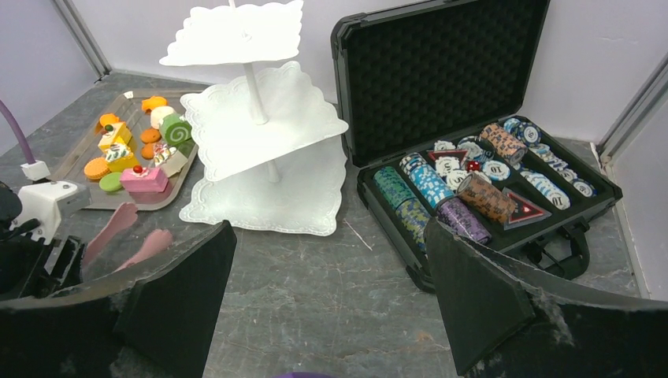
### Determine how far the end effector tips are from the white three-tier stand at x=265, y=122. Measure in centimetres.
Approx. 36.8 cm

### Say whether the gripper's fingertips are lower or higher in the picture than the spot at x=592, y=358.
Higher

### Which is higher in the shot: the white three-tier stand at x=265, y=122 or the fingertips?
The white three-tier stand at x=265, y=122

